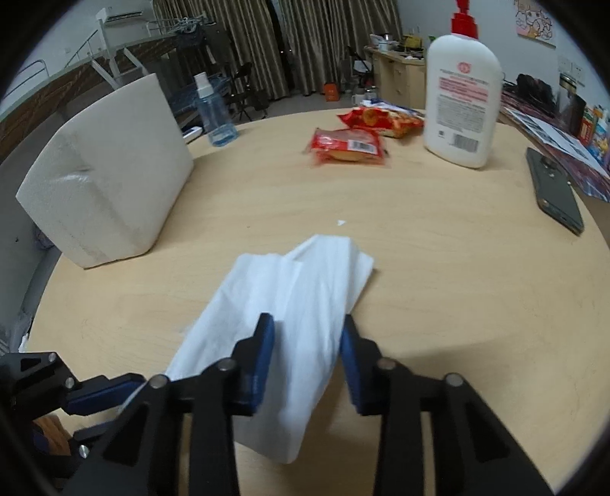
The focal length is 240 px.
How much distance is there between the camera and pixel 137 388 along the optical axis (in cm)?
8.3

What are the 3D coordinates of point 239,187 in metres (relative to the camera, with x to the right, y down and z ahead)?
(-0.069, -0.076, 0.233)

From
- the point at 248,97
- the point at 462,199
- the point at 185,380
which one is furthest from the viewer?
the point at 248,97

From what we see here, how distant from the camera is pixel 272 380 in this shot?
0.333ft

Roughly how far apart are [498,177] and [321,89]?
3.361 meters

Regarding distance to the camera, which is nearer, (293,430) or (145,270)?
(293,430)

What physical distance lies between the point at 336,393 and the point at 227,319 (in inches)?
2.88

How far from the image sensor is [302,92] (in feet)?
9.089

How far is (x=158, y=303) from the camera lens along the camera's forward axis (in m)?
0.161

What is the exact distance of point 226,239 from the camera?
18.8 centimetres

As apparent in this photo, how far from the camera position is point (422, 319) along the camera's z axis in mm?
122

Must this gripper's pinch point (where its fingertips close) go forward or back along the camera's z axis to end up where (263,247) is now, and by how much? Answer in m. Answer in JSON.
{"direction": "forward", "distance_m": 0.046}

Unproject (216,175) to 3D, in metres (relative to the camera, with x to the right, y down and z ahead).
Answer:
(-0.110, -0.104, 0.261)

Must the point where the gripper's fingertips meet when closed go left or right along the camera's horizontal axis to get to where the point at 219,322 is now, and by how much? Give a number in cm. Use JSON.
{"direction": "left", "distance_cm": 5.1}

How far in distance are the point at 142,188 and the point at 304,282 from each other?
191 millimetres

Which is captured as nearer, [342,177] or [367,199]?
[367,199]

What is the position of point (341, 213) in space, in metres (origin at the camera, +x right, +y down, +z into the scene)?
(0.029, -0.037, 0.183)

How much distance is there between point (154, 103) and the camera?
0.604 ft

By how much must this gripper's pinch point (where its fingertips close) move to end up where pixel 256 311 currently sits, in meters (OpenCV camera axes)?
(-0.029, -0.007, 0.000)

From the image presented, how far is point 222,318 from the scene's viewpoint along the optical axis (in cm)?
12.7

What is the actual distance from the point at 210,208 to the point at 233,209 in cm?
3.0

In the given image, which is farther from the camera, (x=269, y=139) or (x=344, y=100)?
(x=344, y=100)

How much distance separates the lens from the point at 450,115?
163 mm

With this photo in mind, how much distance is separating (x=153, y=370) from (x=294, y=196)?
0.607ft

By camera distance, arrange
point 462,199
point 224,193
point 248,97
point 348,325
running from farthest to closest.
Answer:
point 248,97 > point 224,193 > point 462,199 > point 348,325

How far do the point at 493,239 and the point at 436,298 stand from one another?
81mm

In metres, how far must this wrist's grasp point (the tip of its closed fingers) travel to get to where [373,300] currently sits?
0.042
